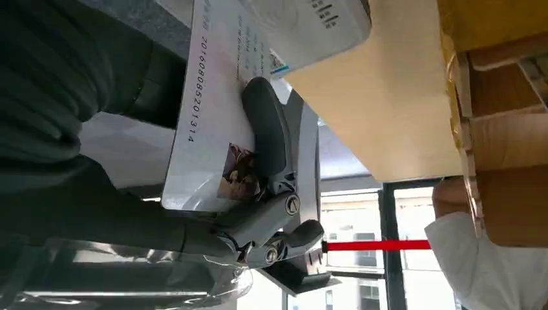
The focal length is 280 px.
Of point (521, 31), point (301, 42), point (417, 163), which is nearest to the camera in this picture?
point (521, 31)

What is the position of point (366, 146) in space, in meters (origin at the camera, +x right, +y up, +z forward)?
(0.131, 0.015, 0.400)

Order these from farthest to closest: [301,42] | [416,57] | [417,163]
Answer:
[417,163], [416,57], [301,42]

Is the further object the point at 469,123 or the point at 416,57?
the point at 416,57

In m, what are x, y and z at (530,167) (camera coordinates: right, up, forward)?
(0.199, -0.008, 0.216)

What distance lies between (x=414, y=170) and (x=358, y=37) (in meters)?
0.399

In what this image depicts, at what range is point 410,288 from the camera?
284.7 centimetres

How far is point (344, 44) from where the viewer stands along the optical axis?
166 millimetres

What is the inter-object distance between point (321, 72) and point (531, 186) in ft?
0.609

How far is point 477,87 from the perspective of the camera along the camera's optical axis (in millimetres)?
142

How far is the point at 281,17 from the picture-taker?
14.7 centimetres

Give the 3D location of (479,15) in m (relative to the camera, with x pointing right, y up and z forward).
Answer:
(0.091, 0.063, 0.123)

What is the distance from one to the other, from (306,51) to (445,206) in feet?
2.623

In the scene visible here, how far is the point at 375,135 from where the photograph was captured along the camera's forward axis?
36.4cm

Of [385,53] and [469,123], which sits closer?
[469,123]

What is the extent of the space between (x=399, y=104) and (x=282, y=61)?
16.5cm

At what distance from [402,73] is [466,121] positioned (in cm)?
11.1

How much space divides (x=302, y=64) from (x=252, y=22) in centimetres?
4.8

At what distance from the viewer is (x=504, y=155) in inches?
8.39

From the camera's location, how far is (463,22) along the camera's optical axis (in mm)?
125

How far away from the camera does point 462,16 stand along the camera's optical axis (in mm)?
126

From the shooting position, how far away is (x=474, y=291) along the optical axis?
0.636m

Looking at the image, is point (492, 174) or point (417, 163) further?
point (417, 163)
